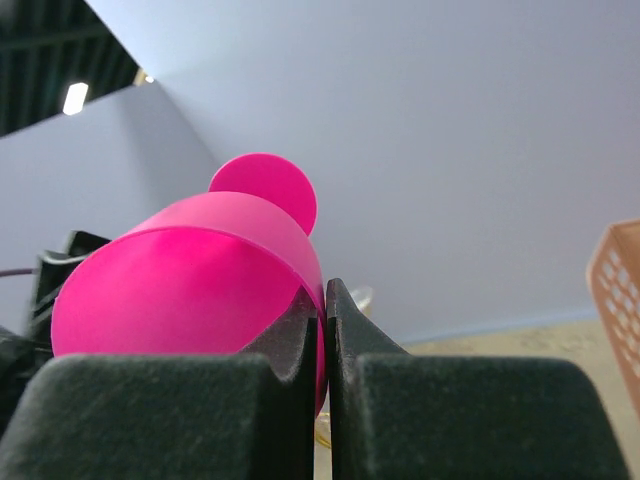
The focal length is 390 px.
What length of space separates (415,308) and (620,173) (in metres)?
0.511

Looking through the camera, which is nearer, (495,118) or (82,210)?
(495,118)

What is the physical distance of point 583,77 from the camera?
1.724 feet

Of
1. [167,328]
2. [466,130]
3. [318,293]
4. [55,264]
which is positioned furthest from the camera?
[466,130]

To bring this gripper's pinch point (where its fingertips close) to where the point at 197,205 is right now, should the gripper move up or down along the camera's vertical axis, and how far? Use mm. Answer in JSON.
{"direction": "up", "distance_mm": 28}

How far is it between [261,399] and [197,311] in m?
0.138

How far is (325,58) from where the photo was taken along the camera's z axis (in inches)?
28.27

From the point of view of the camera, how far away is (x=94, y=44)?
2.495m

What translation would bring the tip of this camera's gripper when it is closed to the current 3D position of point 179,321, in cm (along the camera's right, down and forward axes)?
(-5.9, 1.5, 0.9)

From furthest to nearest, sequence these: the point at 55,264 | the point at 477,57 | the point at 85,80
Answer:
the point at 85,80, the point at 477,57, the point at 55,264

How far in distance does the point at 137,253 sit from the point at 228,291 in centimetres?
4.1

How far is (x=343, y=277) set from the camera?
1.036 m

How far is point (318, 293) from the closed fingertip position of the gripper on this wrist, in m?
0.027

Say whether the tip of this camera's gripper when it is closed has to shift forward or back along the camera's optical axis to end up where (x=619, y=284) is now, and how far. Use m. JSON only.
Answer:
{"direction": "forward", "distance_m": 0.205}

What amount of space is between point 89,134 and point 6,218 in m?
0.247

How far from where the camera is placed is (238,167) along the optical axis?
0.830ft

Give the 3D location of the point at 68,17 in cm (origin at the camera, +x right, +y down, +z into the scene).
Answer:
(-144.9, -127.9, 217.8)

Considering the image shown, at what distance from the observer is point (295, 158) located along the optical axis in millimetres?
896

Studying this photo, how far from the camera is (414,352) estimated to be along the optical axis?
93.2 centimetres

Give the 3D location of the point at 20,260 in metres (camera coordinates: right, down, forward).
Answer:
(-0.588, 0.029, 0.745)

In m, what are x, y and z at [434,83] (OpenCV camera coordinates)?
(0.176, -0.264, 0.638)

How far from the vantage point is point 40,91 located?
2.548 metres

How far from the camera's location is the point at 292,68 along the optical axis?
2.520ft

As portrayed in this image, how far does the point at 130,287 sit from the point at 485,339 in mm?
788

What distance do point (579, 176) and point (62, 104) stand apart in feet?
10.897

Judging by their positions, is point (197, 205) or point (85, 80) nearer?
point (197, 205)

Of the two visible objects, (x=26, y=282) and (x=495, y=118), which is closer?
(x=495, y=118)
